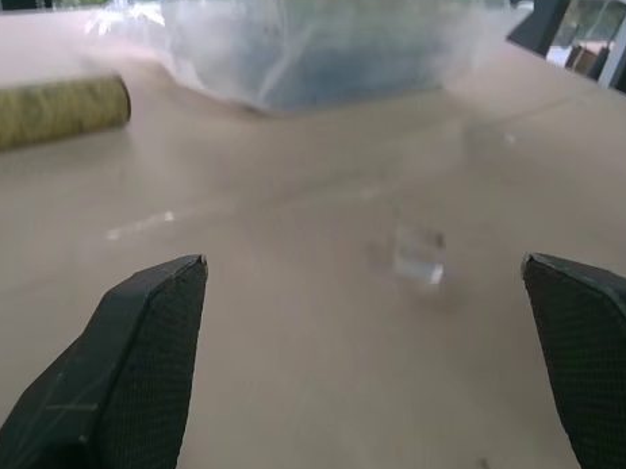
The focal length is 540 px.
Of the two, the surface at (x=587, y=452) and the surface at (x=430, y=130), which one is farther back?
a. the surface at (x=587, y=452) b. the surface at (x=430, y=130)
b. the surface at (x=430, y=130)
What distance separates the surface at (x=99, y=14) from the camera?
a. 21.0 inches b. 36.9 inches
a. 21.0 inches
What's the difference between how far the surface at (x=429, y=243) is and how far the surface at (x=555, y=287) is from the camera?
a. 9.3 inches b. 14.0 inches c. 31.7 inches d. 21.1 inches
a. 9.3 inches
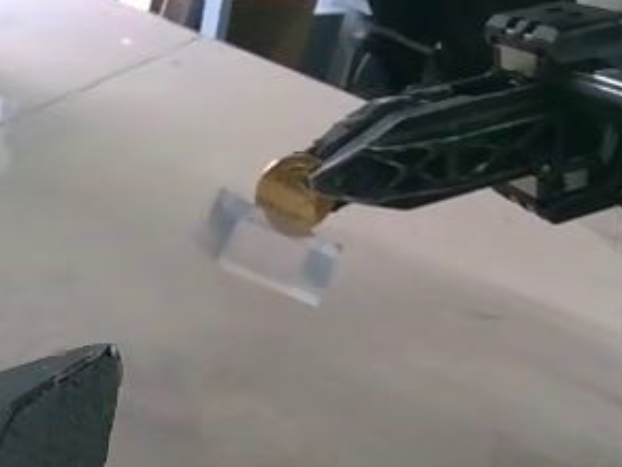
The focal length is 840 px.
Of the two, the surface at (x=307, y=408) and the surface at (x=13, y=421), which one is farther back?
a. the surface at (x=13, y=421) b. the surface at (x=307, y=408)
b. the surface at (x=307, y=408)
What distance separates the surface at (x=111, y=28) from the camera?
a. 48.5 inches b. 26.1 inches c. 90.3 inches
b. 26.1 inches
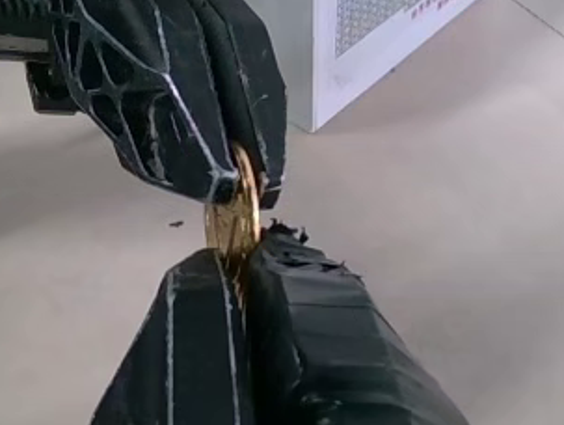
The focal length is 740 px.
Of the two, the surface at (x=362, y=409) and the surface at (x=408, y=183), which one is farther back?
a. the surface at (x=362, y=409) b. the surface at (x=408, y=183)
b. the surface at (x=408, y=183)
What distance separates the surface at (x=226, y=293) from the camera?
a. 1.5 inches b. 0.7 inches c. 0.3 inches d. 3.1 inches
d. 3.1 inches
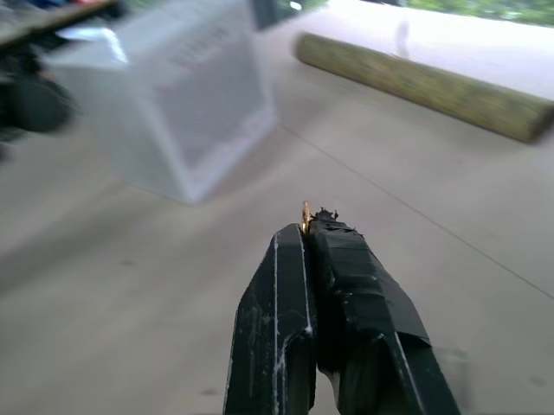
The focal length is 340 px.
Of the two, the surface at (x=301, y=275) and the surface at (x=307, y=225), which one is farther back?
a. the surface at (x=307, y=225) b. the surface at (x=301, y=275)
a. the surface at (x=307, y=225)
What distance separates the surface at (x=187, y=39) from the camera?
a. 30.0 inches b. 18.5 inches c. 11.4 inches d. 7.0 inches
c. 11.4 inches
